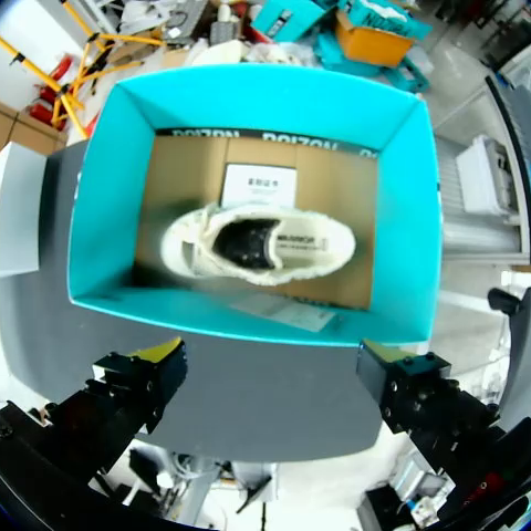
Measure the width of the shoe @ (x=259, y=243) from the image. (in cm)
8.8cm.
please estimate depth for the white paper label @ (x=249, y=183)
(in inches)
13.4in.
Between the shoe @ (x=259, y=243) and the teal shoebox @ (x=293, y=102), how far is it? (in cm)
18.7cm.
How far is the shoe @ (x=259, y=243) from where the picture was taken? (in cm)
26.0cm.
